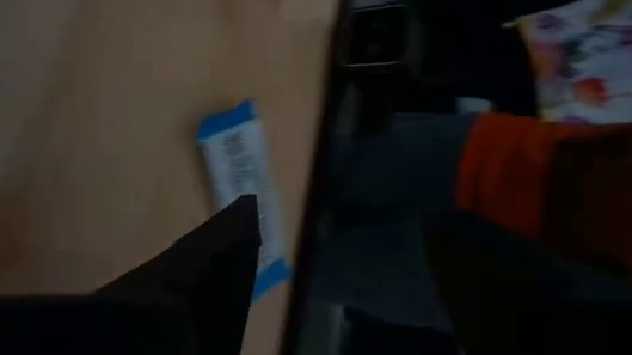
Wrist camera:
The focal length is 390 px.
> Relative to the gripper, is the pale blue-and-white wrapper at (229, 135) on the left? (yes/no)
yes
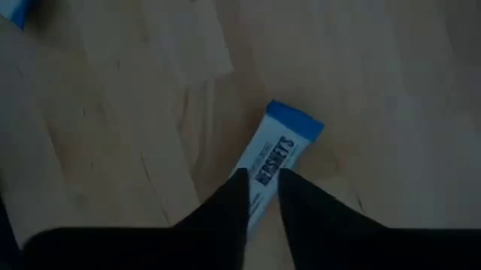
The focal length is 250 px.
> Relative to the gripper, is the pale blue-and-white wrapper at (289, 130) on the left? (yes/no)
no
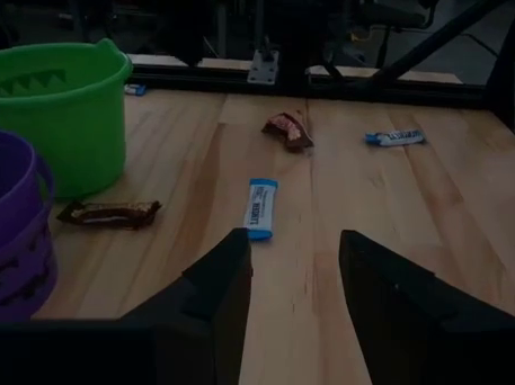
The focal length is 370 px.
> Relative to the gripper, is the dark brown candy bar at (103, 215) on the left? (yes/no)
yes
